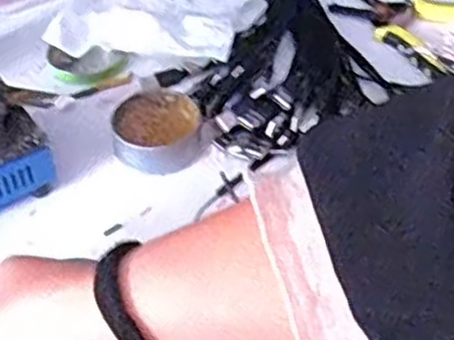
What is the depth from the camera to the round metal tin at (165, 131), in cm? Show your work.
Edge pixels: (113, 141), (208, 141)
Actual size across the line of sight ≈ 7.0 cm
Size in the image = 208 - 113 = 95 px
Focal length ≈ 740 px
Distance = focal length · actual size / size in the image = 740 · 7.0 / 95 = 54.5 cm
